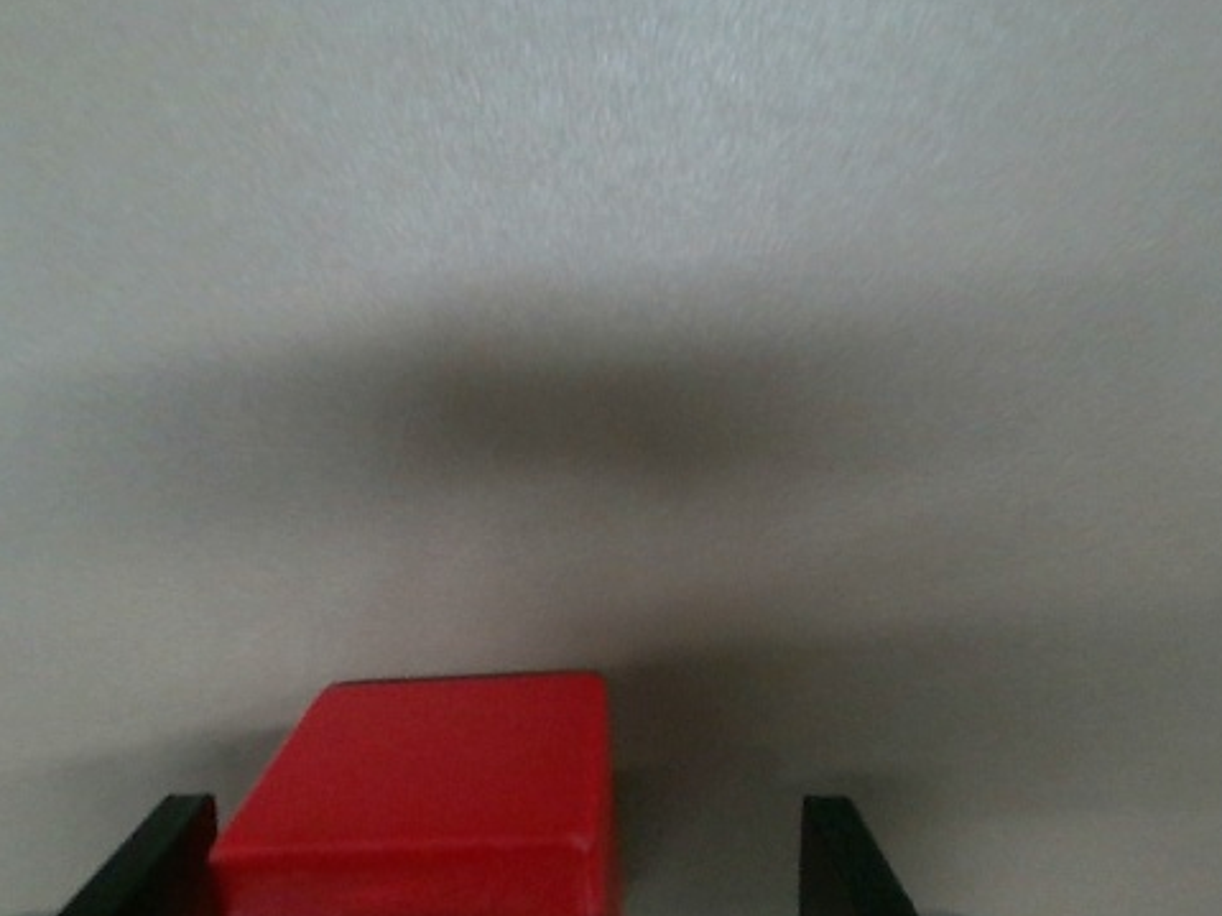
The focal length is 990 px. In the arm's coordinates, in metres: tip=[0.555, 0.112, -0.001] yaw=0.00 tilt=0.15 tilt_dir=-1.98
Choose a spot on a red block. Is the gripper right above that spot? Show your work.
Red block: pixel (409, 866)
Going straight down, the gripper lands at: (512, 818)
Gap right in the image ≈ -0.008 m
Gap up in the image ≈ 0.018 m (measured in the arm's xy plane; from this camera angle, the point appears below the landing spot)
Image right, in the arm's axes = (cos(yaw), sin(yaw)) = (cos(0.00), sin(0.00)) = (1.000, 0.000)
Image up, in the arm's axes = (-sin(yaw), cos(yaw)) = (0.000, 1.000)
Move = gap right × image right + gap up × image up = -0.008 × (1.000, 0.000) + 0.018 × (0.000, 1.000) = (-0.008, 0.018) m
Target = tip + move = (0.555, 0.112) + (-0.008, 0.018) = (0.547, 0.130) m
Distance to move = √((-0.008)² + 0.018²) = 0.01970 m
Lined up (within 0.02 m)? 0.01970 < 0.02, so yes
